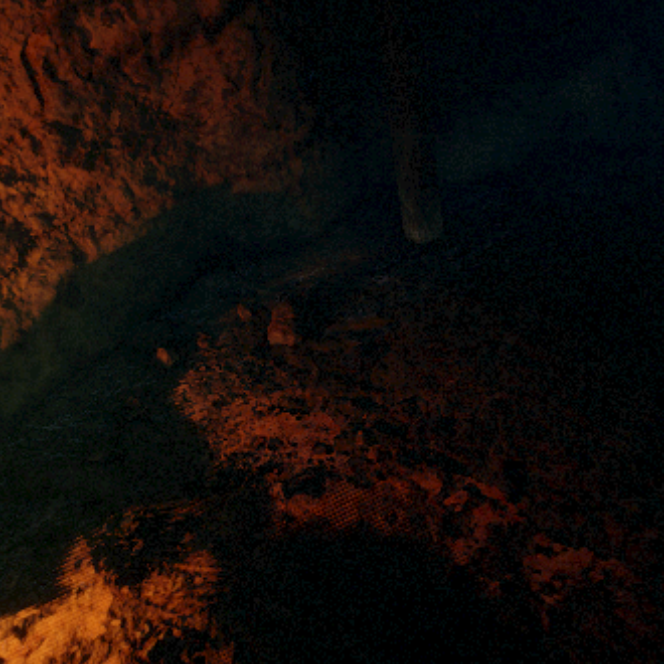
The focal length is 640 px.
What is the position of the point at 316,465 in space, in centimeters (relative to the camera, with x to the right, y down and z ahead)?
(-8, 66, 325)

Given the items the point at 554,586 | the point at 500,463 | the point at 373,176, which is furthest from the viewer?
the point at 373,176

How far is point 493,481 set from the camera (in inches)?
117

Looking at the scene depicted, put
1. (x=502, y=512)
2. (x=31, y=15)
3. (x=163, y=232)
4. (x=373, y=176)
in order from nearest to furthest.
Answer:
(x=502, y=512)
(x=31, y=15)
(x=163, y=232)
(x=373, y=176)

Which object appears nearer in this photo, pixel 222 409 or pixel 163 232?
pixel 222 409

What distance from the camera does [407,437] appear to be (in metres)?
3.33

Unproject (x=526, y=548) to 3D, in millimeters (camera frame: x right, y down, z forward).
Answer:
(783, 871, 2699)

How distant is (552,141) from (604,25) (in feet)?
3.18

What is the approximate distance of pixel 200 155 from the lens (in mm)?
4601

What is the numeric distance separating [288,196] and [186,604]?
3.28m

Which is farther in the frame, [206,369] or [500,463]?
[206,369]

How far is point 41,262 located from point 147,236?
75 cm

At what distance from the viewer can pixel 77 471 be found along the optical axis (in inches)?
137

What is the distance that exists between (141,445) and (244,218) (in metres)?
2.11

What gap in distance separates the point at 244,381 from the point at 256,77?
2.06 metres

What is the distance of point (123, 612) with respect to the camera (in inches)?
99.5

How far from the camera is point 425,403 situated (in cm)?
350

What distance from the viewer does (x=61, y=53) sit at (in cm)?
365

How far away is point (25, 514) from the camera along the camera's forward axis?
3166mm

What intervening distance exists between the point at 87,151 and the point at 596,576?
3.62m

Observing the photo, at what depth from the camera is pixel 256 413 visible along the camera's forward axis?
12.1 ft

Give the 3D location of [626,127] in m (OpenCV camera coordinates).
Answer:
(2.47, -1.73, 5.45)
